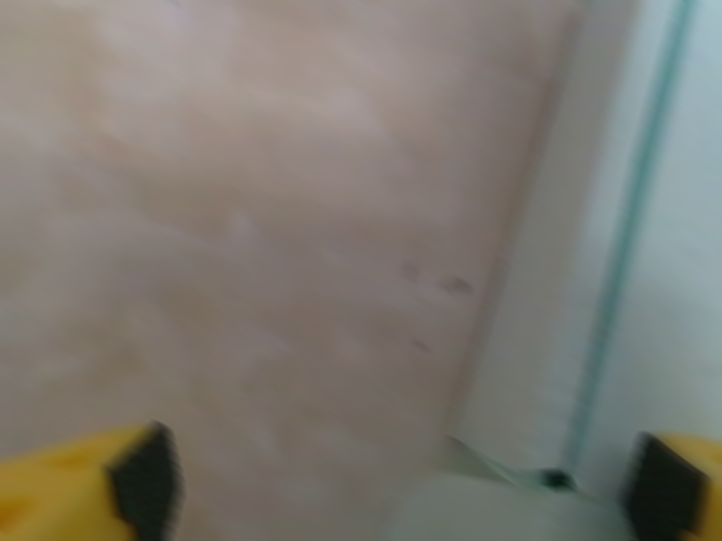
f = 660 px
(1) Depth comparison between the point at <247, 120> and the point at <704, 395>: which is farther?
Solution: The point at <247, 120>.
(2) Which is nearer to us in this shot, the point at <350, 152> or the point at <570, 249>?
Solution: The point at <570, 249>.
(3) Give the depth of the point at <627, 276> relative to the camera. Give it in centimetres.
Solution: 10.1 cm.
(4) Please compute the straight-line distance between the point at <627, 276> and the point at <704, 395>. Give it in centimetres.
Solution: 2.2 cm.
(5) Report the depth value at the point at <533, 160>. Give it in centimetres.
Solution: 14.0 cm.
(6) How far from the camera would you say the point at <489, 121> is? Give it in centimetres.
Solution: 14.0 cm.
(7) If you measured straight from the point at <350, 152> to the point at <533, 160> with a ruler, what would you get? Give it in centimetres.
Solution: 4.0 cm.
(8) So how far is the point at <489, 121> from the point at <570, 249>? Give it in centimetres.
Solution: 4.6 cm.
